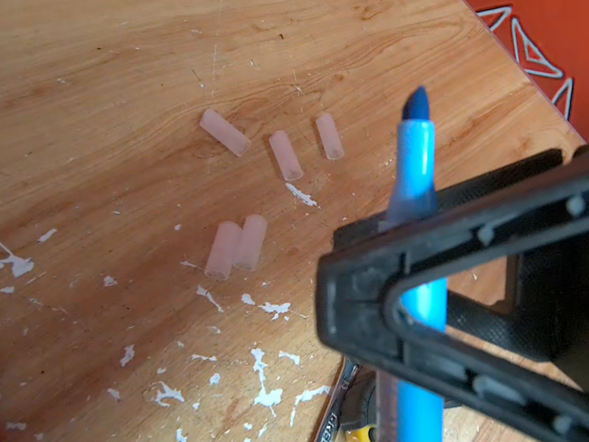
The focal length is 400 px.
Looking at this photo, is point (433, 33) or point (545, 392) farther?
point (433, 33)

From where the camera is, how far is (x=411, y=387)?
2.98 inches

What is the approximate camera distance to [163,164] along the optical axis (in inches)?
12.74

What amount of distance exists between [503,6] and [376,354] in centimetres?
64.7

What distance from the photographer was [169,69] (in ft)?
1.19

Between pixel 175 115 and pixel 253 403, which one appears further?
pixel 175 115

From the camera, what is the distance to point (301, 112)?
0.37m

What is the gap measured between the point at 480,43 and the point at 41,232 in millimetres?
489

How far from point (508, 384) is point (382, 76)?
1.302ft

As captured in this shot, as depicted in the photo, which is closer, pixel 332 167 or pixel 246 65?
pixel 332 167

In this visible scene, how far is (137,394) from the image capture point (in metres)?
0.26

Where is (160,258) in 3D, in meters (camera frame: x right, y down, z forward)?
(-0.082, 0.024, 0.293)

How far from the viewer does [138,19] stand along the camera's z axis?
377mm

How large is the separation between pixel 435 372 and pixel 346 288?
0.02 metres

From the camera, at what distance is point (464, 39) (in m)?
0.48

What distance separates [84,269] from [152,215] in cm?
4.9

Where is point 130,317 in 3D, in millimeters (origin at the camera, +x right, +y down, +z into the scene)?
(-94, 56, 274)

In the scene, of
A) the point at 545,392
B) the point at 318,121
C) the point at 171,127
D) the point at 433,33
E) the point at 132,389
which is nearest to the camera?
the point at 545,392

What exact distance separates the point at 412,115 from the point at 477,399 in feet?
0.17

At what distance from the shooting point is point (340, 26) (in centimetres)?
43.4

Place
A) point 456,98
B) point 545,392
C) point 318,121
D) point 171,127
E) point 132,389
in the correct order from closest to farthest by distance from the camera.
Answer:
1. point 545,392
2. point 132,389
3. point 171,127
4. point 318,121
5. point 456,98

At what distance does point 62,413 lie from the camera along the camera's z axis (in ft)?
0.81

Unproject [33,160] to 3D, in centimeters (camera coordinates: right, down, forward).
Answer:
(-15.6, -3.4, 30.8)
